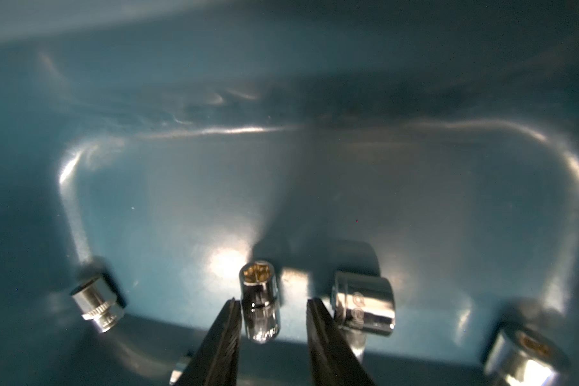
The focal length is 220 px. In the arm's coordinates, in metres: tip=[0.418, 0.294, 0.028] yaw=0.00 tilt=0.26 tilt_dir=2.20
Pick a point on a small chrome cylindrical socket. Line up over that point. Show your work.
Small chrome cylindrical socket: at (256, 275)
Where the gripper would land: (280, 310)
Gap right in the image ~ -0.011 m
Gap up in the image ~ 0.016 m
Image right, in the arm's axes = (cos(yaw), sin(yaw)) = (cos(0.00), sin(0.00)) = (1.000, 0.000)
Image up, in the arm's axes = (-sin(yaw), cos(yaw)) = (0.000, 1.000)
Move = gap right * image right + gap up * image up = -0.011 * (1.000, 0.000) + 0.016 * (0.000, 1.000) = (-0.011, 0.016) m
Goal = tip + move = (0.418, 0.294) + (-0.011, 0.016) = (0.407, 0.310) m
Length of the move = sqrt((-0.011)**2 + 0.016**2) = 0.019 m
Lined up already (within 0.02 m)? 0.019 < 0.02, so yes
